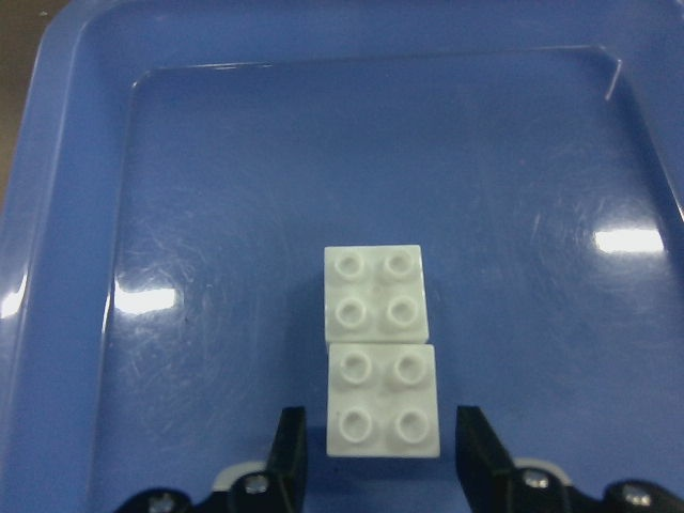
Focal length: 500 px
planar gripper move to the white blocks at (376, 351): 2 mm to the left, 30 mm up.
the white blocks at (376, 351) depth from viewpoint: 152 mm.
